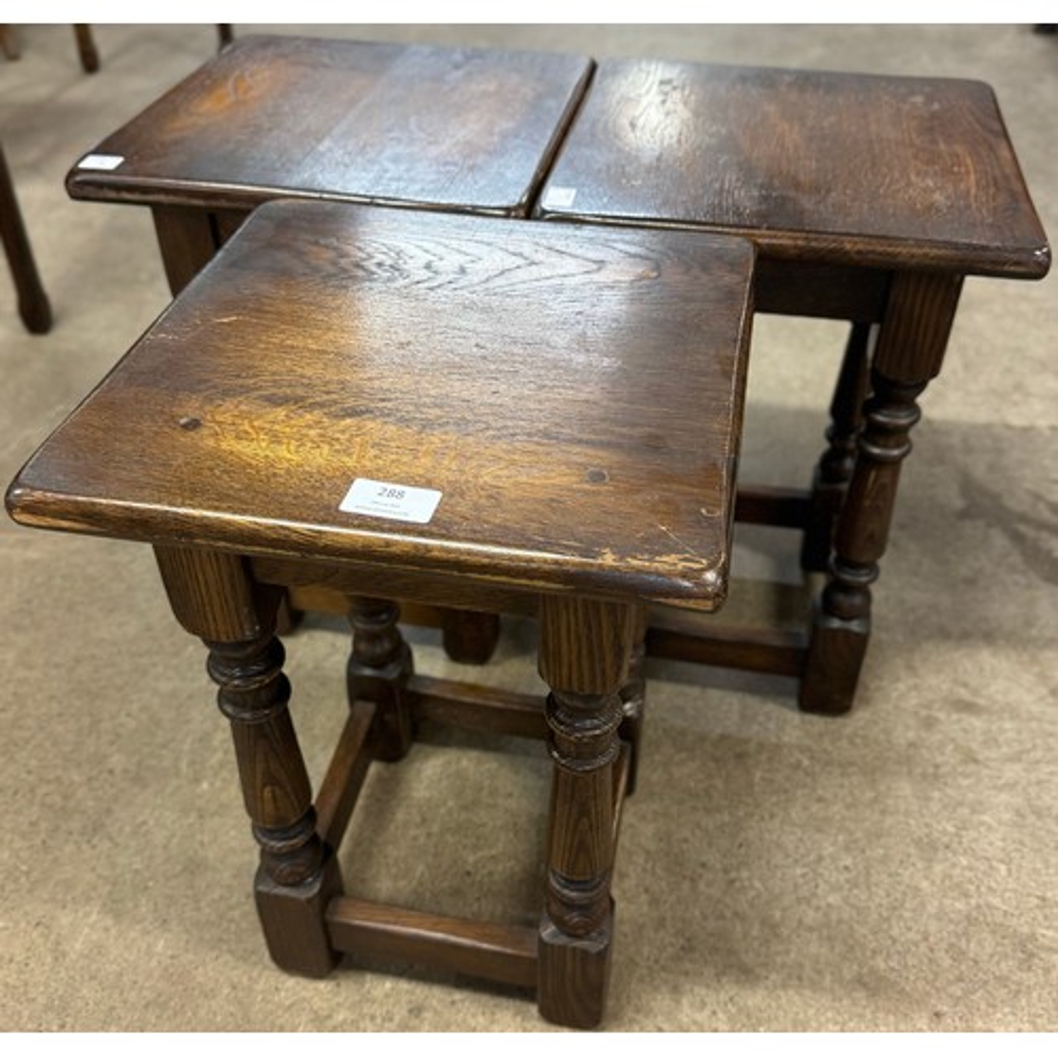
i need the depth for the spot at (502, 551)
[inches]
38.1 in.
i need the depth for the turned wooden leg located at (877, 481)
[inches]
53.2 in.
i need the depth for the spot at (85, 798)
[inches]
57.0 in.
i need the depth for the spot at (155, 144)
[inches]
52.3 in.
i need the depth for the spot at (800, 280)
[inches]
49.4 in.
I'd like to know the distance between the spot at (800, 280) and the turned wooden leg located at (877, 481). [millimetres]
193 mm.
